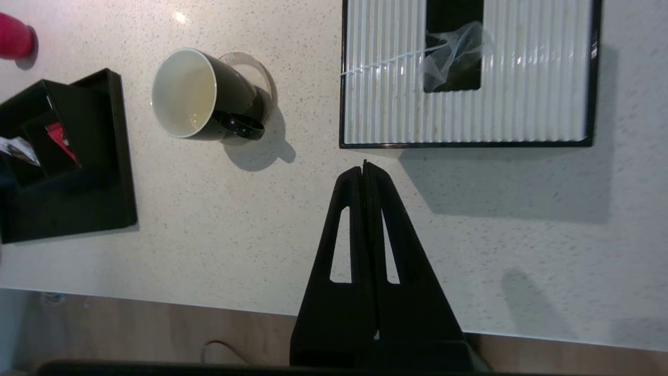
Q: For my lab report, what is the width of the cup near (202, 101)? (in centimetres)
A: 11 centimeters
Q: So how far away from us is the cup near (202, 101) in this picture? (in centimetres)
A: 37 centimeters
